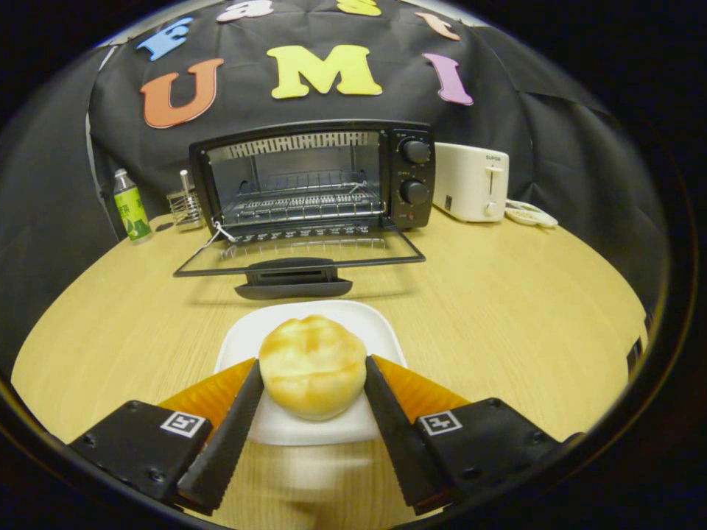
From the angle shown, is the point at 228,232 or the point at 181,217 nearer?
the point at 228,232

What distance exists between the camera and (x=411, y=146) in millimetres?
262

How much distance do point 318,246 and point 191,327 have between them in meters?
0.21

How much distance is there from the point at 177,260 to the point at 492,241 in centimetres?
52.2

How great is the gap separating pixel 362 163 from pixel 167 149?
61.2 cm

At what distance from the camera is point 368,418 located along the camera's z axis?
11.8 cm

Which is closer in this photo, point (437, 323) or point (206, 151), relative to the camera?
point (437, 323)

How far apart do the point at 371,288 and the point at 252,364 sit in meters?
0.15

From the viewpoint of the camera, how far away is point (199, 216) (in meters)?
0.42

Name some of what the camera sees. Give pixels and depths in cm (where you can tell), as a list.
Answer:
- small wire holder (185, 205)
- wire rack (302, 205)
- white toaster (471, 182): 36.1 cm
- white cord (530, 215)
- round golden bun (313, 366): 11.3 cm
- wooden bench (501, 309): 21.5 cm

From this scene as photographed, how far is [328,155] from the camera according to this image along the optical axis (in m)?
0.47

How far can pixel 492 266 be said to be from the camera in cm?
29.1

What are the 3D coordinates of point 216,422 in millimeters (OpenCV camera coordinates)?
(-51, 72, 63)

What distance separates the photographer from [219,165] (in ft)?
0.94

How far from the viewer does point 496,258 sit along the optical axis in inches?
12.11

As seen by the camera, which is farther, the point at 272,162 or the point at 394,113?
the point at 394,113

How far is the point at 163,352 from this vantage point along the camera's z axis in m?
0.15

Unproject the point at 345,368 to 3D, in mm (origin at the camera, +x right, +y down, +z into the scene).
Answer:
(-3, 62, 116)
